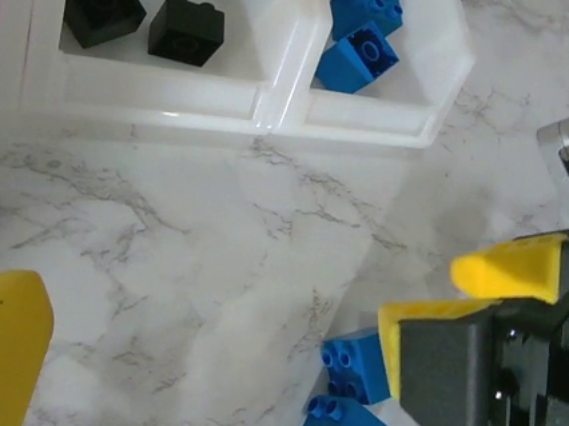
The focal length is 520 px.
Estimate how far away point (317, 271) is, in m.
0.30
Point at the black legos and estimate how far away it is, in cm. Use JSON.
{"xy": [108, 4], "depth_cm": 25.7}
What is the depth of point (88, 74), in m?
0.22
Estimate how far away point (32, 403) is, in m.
0.21
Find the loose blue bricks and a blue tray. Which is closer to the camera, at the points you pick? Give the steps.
Loose blue bricks: at (362, 374), depth ≈ 26.0 cm
Blue tray: at (436, 74), depth ≈ 33.7 cm
Depths: 26.0 < 33.7
Closer: loose blue bricks
